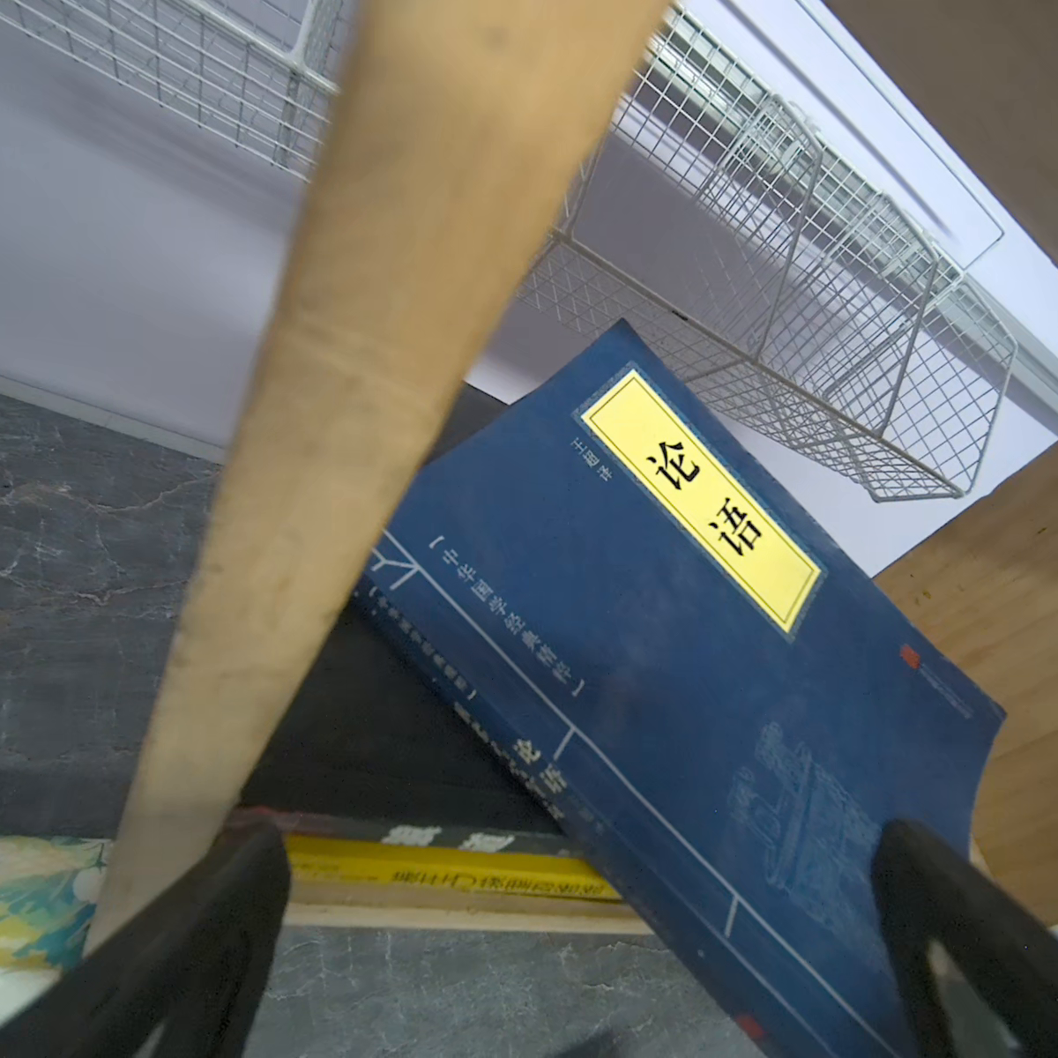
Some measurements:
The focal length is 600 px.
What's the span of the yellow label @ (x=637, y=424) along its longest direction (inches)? 3.6 inches
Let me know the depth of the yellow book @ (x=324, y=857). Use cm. 12.6 centimeters
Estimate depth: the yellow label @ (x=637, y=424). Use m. 0.196 meters
